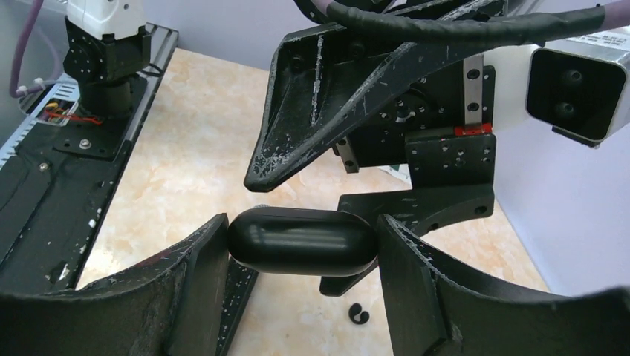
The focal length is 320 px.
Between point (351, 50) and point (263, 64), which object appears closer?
point (351, 50)

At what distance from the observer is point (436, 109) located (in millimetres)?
187

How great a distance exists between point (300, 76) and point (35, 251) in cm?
35.3

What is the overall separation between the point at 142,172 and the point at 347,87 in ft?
1.283

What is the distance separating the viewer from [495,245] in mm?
594

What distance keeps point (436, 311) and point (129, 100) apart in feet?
1.719

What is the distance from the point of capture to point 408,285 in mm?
100

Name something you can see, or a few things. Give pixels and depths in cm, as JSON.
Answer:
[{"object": "earbud", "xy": [359, 314], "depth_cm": 40.6}, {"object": "charging case", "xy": [297, 248], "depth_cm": 12.6}]

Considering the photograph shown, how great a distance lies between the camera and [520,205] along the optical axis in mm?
676

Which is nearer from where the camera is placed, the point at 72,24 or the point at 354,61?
the point at 354,61

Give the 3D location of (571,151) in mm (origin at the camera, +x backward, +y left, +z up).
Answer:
(-595, -481, 54)

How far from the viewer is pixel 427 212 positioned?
0.198 meters

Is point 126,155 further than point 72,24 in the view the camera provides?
Yes

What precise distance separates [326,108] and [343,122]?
0.013m

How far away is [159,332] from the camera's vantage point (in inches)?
2.76

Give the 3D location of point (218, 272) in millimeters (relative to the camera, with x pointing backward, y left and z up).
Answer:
(-115, 35, -33)

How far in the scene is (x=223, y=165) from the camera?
49.7 centimetres

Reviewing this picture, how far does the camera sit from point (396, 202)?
0.211m
